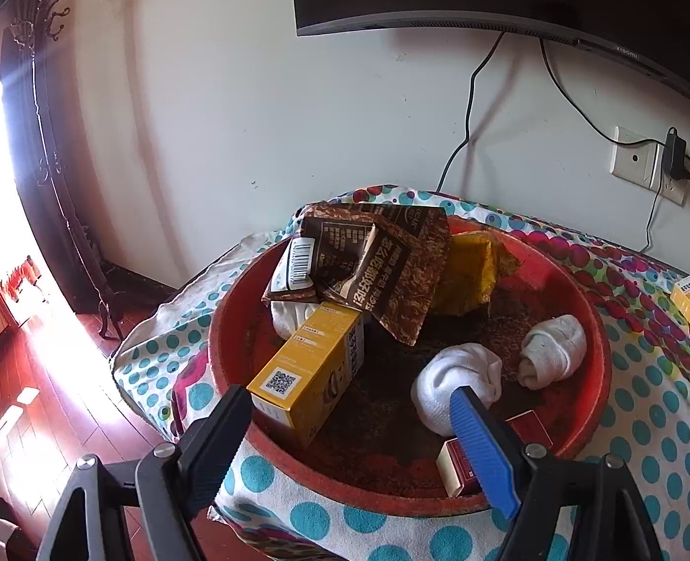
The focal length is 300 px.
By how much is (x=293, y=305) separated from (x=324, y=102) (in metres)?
0.461

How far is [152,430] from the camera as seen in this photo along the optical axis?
0.757 metres

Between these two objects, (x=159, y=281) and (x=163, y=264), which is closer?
(x=163, y=264)

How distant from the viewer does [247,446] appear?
16.9 cm

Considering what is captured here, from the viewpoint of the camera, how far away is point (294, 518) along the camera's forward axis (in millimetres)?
132

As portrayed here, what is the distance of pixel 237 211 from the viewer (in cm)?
78.1

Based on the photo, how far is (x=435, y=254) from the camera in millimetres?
204

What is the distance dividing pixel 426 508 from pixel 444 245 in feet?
0.554

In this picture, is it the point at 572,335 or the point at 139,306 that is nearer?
the point at 572,335

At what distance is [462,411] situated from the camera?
0.094 metres

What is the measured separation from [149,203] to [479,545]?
1311 mm

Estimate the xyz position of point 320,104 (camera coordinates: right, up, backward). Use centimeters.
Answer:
(-4.9, 34.3, -51.5)

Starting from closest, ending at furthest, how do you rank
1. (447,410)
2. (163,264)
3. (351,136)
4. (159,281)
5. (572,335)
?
(447,410), (572,335), (351,136), (163,264), (159,281)

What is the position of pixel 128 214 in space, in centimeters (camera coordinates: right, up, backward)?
(-101.5, 33.1, -113.6)

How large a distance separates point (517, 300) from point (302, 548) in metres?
0.348

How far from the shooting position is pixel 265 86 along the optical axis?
21.13 inches

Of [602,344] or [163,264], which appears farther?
[163,264]

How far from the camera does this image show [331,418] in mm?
186

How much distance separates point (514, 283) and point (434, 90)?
1.124 ft

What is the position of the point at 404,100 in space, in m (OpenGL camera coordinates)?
(0.100, 0.310, -0.447)

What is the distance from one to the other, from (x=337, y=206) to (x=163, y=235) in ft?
3.666

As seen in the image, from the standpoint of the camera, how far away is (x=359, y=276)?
187mm

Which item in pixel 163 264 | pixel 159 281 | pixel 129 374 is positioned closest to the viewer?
pixel 129 374
